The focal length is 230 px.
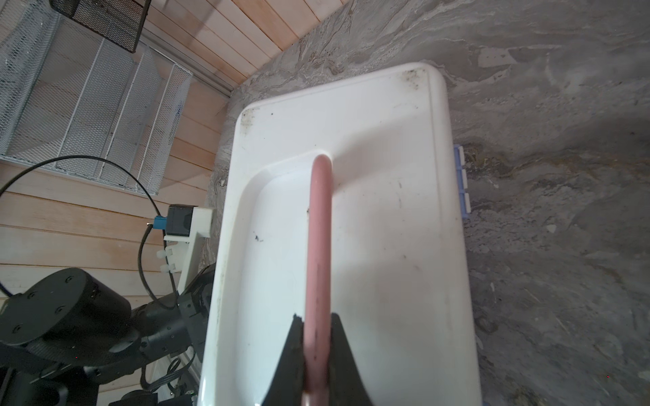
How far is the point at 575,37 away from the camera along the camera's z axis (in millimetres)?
187

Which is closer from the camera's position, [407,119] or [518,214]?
[407,119]

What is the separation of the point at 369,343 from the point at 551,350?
161mm

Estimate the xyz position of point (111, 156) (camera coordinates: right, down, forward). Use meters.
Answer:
(-0.458, -0.094, 0.529)

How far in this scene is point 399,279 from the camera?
95mm

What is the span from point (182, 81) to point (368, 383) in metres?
0.74

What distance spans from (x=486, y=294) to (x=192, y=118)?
2.728ft

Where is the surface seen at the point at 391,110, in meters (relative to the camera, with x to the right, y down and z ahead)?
(0.040, -0.041, 0.112)

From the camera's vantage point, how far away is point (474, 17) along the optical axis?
9.78 inches

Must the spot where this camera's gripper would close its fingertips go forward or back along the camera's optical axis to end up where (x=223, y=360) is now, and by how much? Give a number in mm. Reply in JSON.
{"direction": "forward", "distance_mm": 23}

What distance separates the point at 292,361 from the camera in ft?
0.23

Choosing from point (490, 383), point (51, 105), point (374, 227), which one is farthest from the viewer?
point (51, 105)

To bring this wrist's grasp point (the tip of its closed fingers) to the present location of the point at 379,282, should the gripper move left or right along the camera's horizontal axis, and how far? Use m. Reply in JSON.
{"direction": "right", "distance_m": 0.032}

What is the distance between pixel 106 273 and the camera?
60.0 cm

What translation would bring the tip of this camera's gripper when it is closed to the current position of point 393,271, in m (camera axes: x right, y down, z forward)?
(0.037, -0.022, 0.002)

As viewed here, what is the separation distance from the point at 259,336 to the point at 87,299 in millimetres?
172

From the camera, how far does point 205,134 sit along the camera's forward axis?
77.6cm

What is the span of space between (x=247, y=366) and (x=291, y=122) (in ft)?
0.42

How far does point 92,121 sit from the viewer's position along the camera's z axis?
50.3 cm

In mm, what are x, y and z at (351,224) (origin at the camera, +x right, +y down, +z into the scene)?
(21, 12, 112)

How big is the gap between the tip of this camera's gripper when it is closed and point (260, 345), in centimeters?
3.6

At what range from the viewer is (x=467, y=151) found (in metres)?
0.22

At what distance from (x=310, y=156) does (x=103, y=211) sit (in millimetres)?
712

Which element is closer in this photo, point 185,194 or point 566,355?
point 566,355

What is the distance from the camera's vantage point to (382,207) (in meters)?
0.11

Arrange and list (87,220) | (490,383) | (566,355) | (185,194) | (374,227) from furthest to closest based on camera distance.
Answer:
(185,194), (87,220), (490,383), (566,355), (374,227)

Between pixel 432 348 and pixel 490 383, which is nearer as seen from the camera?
pixel 432 348
